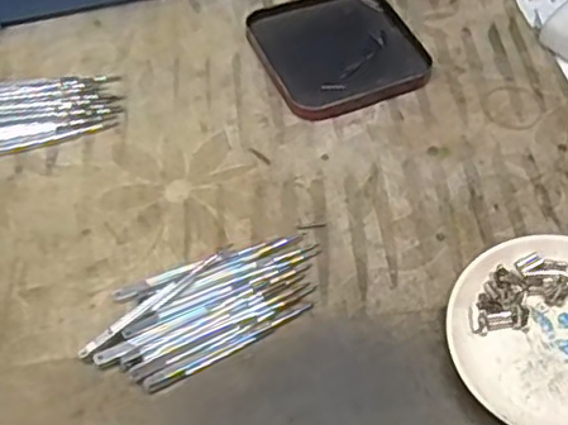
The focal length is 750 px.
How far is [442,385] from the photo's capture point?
368 millimetres

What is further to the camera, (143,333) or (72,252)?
(72,252)

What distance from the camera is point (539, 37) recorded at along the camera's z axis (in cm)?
51.5

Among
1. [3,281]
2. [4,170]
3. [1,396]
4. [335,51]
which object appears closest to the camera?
[1,396]

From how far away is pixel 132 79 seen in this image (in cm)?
49.8

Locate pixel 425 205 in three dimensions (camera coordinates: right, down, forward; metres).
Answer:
(0.084, -0.004, 0.436)

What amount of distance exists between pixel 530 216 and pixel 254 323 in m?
0.176

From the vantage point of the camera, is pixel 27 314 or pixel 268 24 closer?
pixel 27 314

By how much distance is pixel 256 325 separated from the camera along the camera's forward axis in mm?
385

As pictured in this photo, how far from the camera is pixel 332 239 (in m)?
0.422

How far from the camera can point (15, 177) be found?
450mm

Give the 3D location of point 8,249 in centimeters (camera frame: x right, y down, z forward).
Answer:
(-14.8, 2.1, 42.2)

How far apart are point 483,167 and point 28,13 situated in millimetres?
311

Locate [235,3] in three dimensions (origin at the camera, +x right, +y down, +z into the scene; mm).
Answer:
(-32, -145, 540)

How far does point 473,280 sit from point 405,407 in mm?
78

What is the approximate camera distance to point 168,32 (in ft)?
1.717

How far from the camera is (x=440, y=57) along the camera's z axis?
51.0 centimetres

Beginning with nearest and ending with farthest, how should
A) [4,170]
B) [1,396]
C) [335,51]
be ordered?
[1,396]
[4,170]
[335,51]

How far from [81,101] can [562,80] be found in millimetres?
310

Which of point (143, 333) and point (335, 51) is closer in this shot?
point (143, 333)

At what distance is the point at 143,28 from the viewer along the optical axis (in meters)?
0.526

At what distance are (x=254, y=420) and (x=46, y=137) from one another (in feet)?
0.716

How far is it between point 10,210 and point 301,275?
0.549 ft
